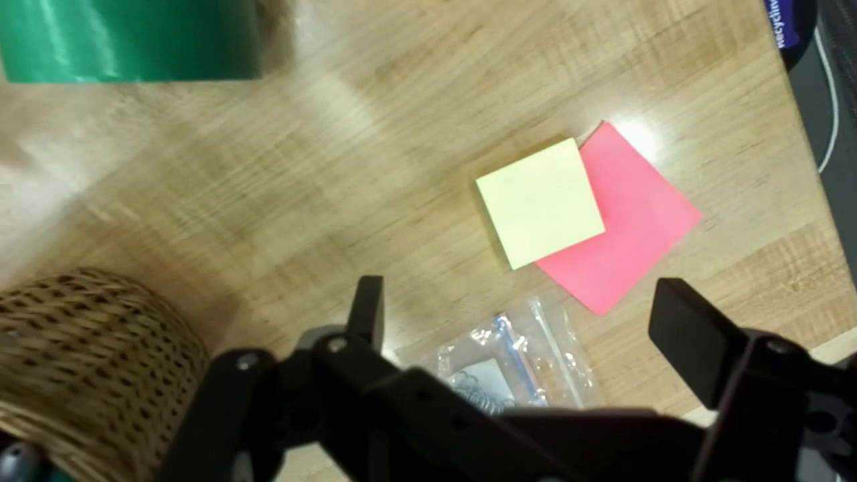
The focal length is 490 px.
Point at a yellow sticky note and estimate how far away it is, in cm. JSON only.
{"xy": [537, 193], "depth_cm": 24.6}
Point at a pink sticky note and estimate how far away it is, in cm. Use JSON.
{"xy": [650, 216], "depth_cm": 26.0}
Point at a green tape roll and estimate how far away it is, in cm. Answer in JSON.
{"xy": [72, 41], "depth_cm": 14.0}
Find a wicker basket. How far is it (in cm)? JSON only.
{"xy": [105, 359], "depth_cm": 19.4}
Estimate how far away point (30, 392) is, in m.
0.152
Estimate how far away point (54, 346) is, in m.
0.182
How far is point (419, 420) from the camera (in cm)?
8.3
